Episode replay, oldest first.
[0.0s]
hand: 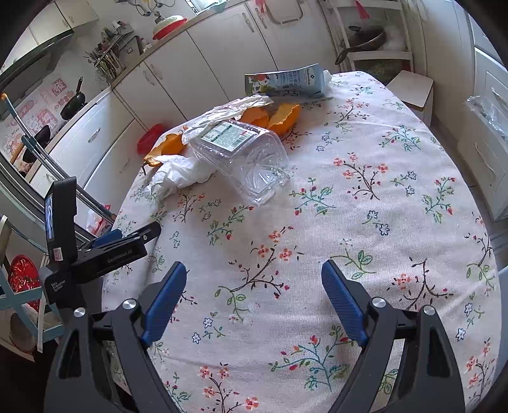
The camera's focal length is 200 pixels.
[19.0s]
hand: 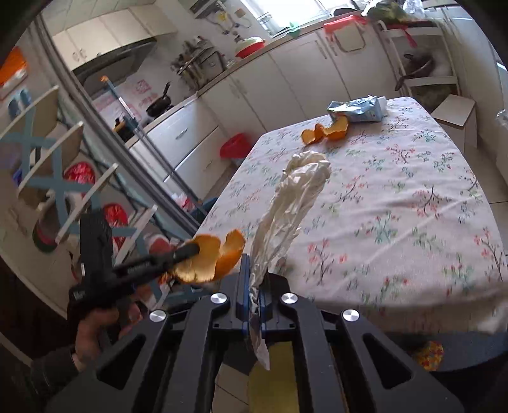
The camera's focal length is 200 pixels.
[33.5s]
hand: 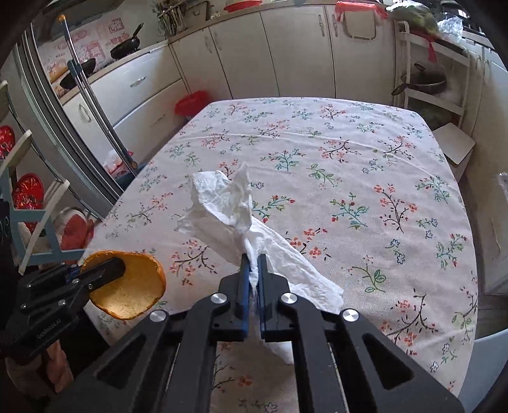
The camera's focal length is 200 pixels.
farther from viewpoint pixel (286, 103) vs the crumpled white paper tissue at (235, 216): pixel (286, 103)
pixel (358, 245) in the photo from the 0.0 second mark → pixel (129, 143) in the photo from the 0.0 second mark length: 153.4cm
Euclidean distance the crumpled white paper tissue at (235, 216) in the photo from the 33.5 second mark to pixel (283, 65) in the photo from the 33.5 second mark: 122.8cm
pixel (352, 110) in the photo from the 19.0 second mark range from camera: 35.2cm
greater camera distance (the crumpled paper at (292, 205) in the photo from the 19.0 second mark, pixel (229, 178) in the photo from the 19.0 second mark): pixel (229, 178) in the photo from the 19.0 second mark
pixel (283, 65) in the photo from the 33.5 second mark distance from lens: 93.5cm
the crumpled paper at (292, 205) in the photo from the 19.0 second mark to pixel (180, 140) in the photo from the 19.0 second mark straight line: 143.4cm
